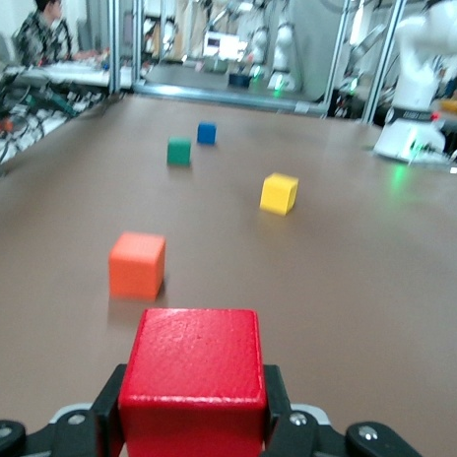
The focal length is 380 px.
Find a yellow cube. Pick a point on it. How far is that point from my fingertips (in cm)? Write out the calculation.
Where the fingertips would meet: pixel (196, 384), depth ~ 16.4 cm
Yellow cube: pixel (280, 186), depth ~ 64.3 cm
Forward = object depth - fingertip depth = 64.3 - 16.4 = 47.9 cm
Right of the fingertips ~ 11.0 cm
Down from the fingertips ~ -15.3 cm
Straight-line distance = sqrt(forward**2 + right**2 + down**2) = sqrt(47.9**2 + 11.0**2 + (-15.3)**2) = 51.5 cm
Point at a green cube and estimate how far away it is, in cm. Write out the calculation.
Position in the image: (179, 148)
Edges: (179, 138), (179, 164)
Apparent span = 164 - 138 = 26 px
True span ~ 5.7 cm
Depth = focal length * true span / apparent span = 380 * 5.7 / 26 = 83.3 cm
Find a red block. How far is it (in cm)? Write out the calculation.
Position in the image: (192, 398)
Edges: (121, 391), (265, 391)
Apparent span = 265 - 121 = 144 px
True span ~ 4.7 cm
Depth = focal length * true span / apparent span = 380 * 4.7 / 144 = 12.4 cm
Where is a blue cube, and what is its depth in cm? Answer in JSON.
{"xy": [205, 128], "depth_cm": 105.1}
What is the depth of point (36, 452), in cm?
10.5
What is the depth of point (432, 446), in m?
0.281
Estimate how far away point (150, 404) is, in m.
0.119
